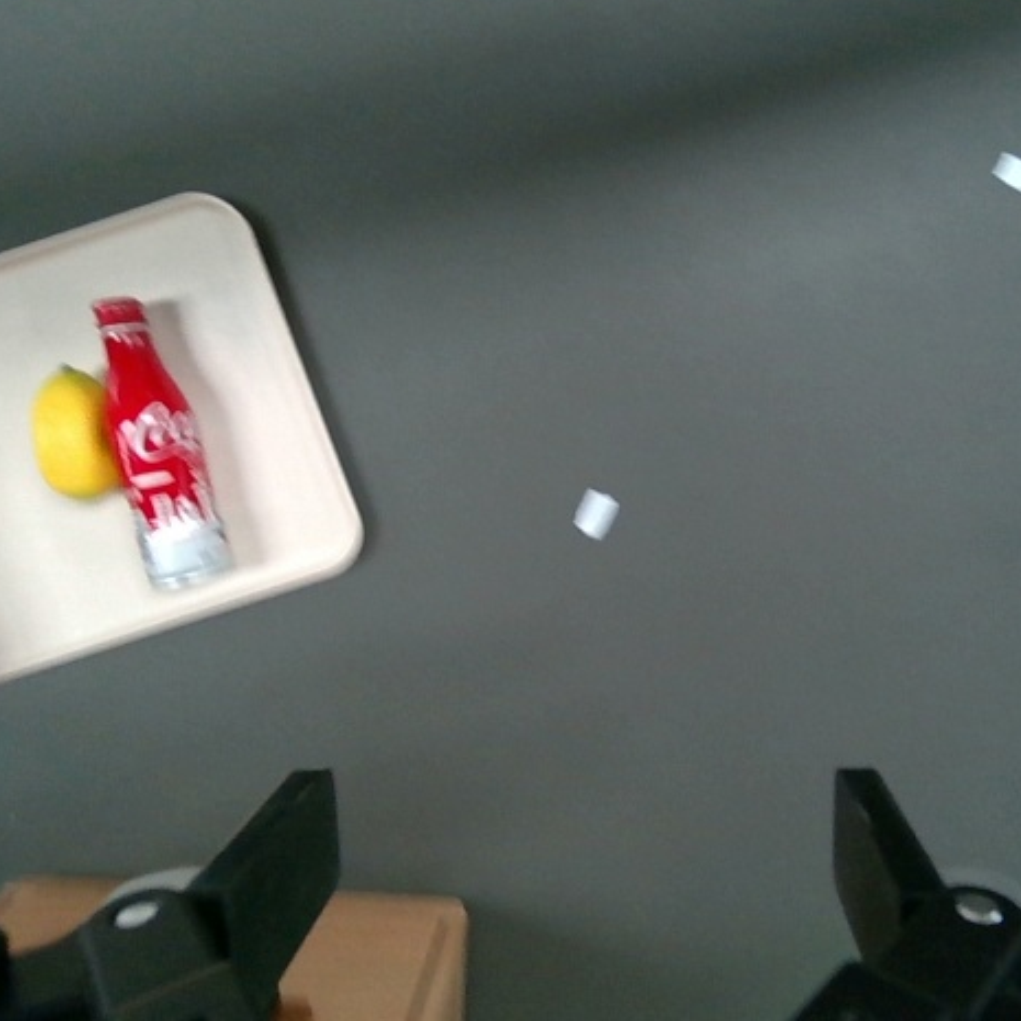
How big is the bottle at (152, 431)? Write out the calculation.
Real span ≈ 19.1 cm
Edges: (117, 300), (193, 582)
Span in pixels = √((193 - 117)² + (582 - 300)²) = 292 px
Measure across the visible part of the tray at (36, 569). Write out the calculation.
Real span ≈ 27.3 cm
Edges: (20, 249), (145, 633)
Span in pixels = √((145 - 20)² + (633 - 249)²) = 404 px
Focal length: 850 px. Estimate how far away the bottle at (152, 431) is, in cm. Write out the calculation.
Depth = focal length × real span / span in pixels = 850 × 19.1 / 292 = 55.6 cm
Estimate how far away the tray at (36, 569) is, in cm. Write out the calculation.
Depth = focal length × real span / span in pixels = 850 × 27.3 / 404 = 57.4 cm
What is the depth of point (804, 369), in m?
0.587
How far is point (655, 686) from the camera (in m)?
0.609
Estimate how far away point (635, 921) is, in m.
0.627
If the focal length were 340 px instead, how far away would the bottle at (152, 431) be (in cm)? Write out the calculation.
Depth = focal length × real span / span in pixels = 340 × 19.1 / 292 = 22.2 cm
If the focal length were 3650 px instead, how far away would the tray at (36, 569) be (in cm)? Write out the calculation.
Depth = focal length × real span / span in pixels = 3650 × 27.3 / 404 = 246.6 cm
